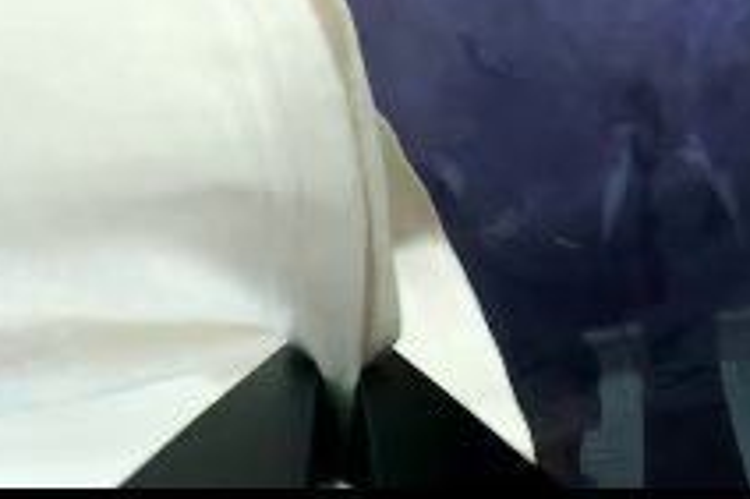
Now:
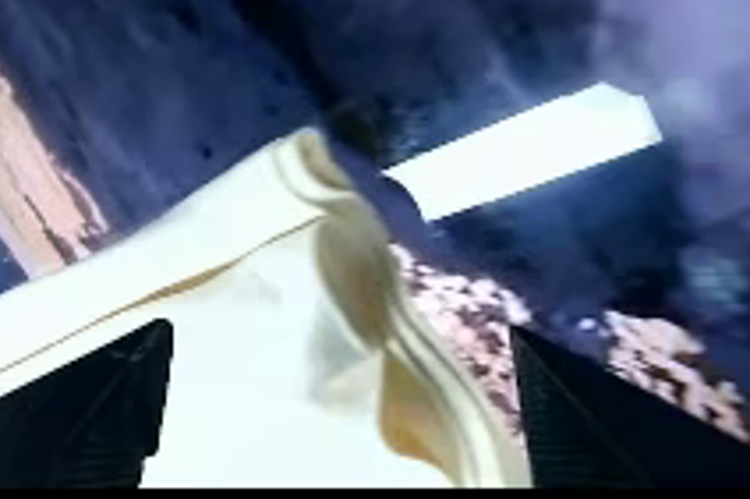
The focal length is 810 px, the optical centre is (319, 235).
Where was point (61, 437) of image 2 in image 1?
on the gripper
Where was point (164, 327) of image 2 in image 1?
on the gripper
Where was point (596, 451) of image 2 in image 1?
on the gripper
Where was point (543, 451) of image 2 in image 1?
on the gripper
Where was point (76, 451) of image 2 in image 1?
on the gripper
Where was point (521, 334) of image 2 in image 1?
on the gripper
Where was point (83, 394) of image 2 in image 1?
on the gripper
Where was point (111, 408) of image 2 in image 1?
on the gripper
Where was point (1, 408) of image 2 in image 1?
on the gripper
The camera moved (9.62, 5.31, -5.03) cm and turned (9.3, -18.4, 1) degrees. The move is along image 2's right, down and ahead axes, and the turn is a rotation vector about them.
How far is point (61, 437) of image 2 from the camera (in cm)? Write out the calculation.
In image 1: it moves with the camera, so can't triangulate
Estimated depth ≈ 11.7 cm
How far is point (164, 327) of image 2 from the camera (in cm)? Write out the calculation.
In image 1: it moves with the camera, so can't triangulate
Estimated depth ≈ 16.1 cm
